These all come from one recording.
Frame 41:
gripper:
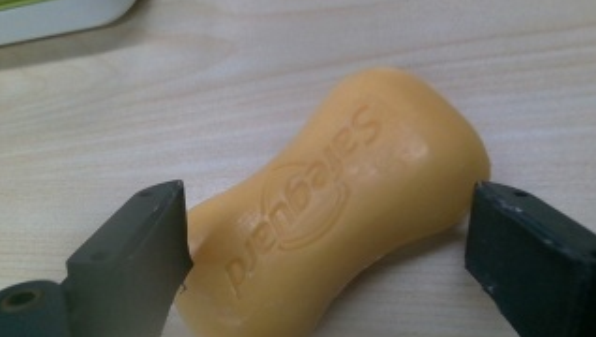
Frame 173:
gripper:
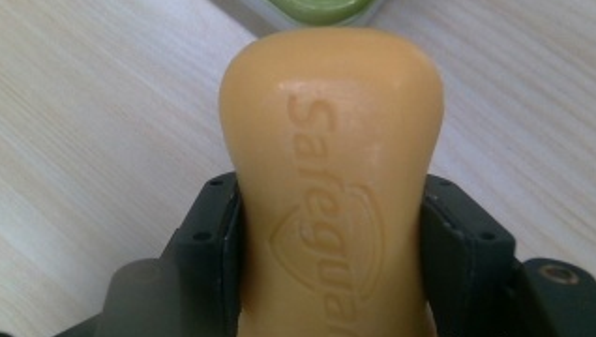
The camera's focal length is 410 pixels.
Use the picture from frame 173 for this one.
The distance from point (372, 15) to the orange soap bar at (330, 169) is 5 inches.
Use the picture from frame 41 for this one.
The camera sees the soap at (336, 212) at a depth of 4 inches.
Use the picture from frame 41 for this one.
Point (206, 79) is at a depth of 6 inches.
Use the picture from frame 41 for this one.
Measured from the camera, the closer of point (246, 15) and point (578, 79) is point (578, 79).
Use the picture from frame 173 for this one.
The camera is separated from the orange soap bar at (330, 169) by 3 inches.
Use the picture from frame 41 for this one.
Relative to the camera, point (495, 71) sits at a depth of 5 inches.
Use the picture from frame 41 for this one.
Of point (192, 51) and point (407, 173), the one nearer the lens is point (407, 173).
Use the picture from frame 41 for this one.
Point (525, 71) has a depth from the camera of 5 inches.
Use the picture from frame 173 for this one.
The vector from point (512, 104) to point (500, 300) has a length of 5 inches.
